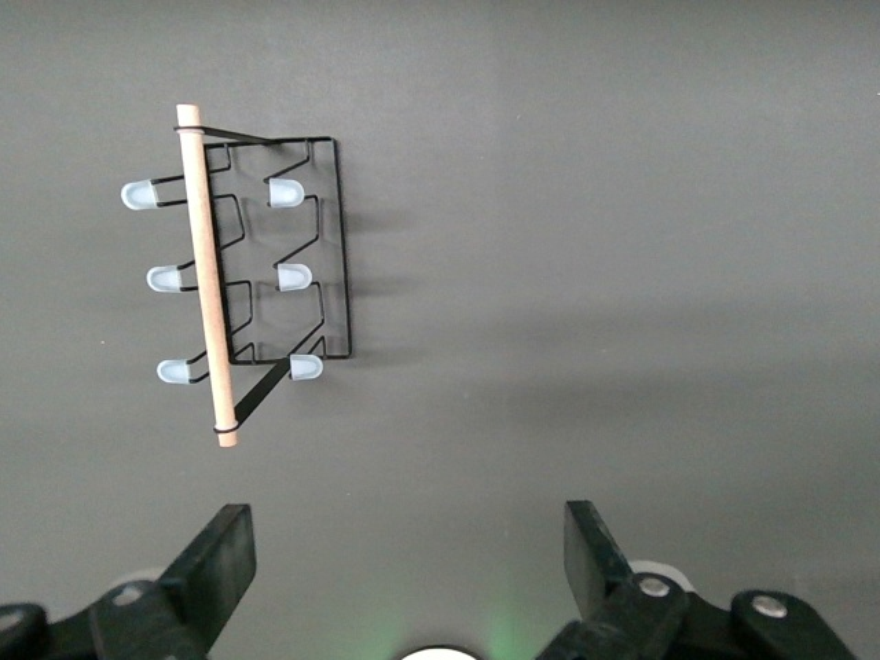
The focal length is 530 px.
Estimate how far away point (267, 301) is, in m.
0.565
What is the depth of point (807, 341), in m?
0.570
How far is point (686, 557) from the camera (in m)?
0.640
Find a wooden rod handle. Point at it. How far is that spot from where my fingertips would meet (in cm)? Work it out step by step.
Where the fingertips would meet: pixel (410, 537), depth ≈ 16.4 cm
Wooden rod handle: pixel (187, 113), depth ≈ 35.4 cm
Ahead = object depth − fingertip depth = 35.4 − 16.4 = 19.0 cm
Right of the fingertips ≈ -16.1 cm
Down from the fingertips ≈ -21.1 cm
Total distance = √(ahead² + right² + down²) = √(19.0² + (-16.1)² + (-21.1)²) = 32.6 cm
